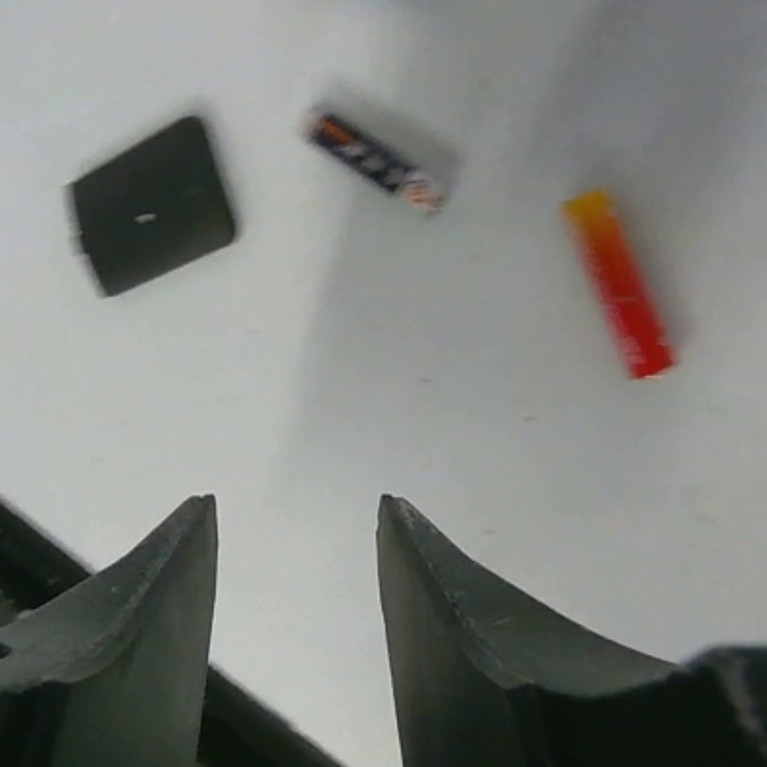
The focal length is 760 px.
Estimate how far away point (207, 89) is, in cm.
21.4
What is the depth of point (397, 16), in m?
0.18
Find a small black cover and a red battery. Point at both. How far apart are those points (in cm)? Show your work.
Small black cover: at (153, 212), depth: about 22.4 cm
Red battery: at (590, 212), depth: about 16.3 cm
Gap in the image plane: about 10.8 cm
Depth gap = 22.4 - 16.3 = 6.1 cm
Distance = sqrt(gap in the image plane^2 + depth gap^2) = sqrt(10.8^2 + 6.1^2) = 12.4 cm
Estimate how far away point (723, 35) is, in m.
0.15
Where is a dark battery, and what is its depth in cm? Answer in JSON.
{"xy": [338, 135], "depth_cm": 18.7}
